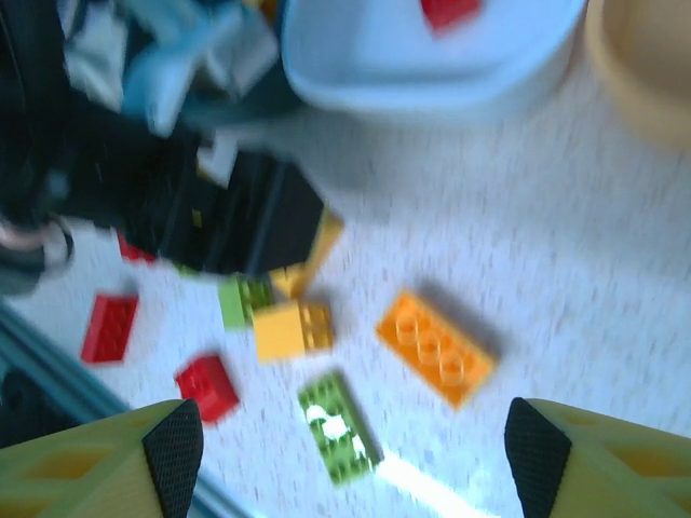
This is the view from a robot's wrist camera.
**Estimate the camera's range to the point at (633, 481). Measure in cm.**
5.7

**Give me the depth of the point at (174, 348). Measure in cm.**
36.0

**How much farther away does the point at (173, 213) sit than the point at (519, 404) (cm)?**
8.8

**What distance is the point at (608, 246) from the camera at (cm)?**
21.1

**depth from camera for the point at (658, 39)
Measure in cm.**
20.8

